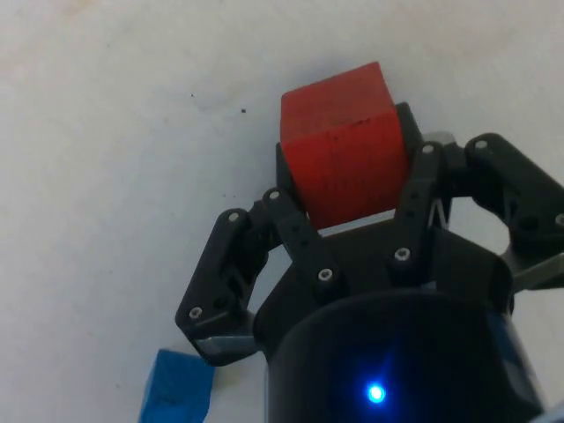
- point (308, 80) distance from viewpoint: 32 centimeters
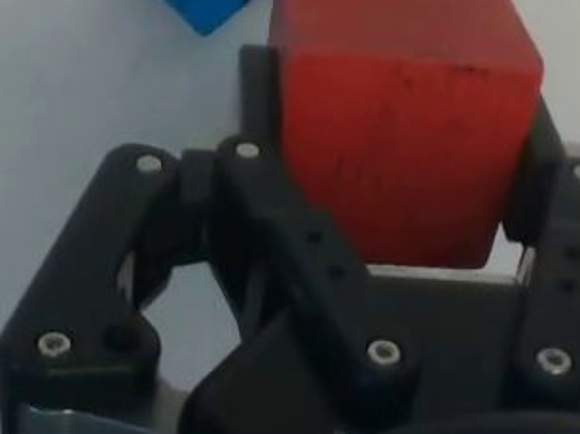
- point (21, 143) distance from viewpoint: 44 centimeters
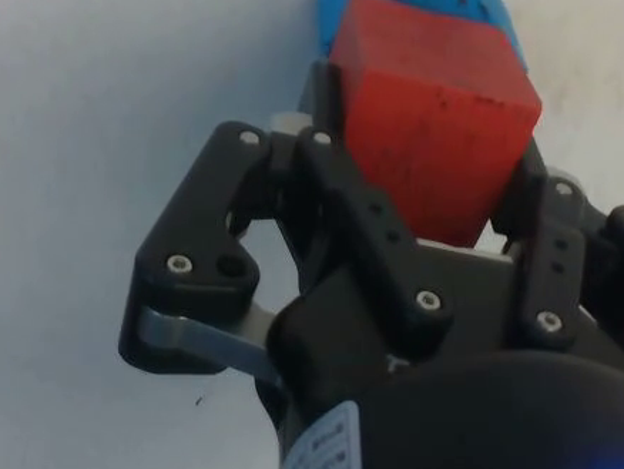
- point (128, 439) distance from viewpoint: 49 centimeters
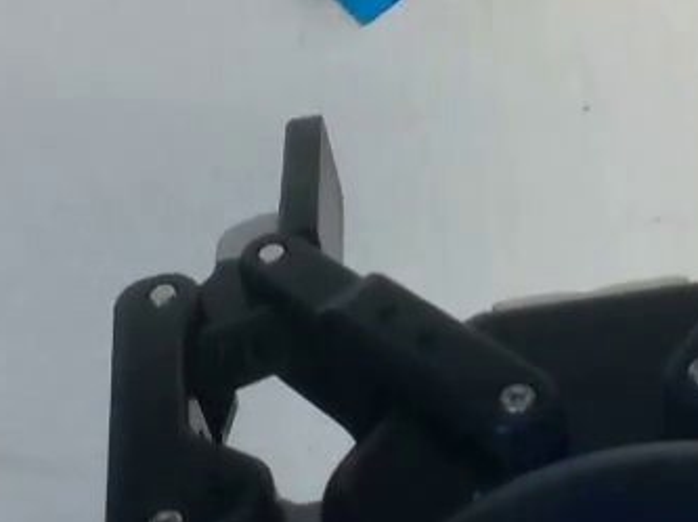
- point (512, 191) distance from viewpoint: 64 centimeters
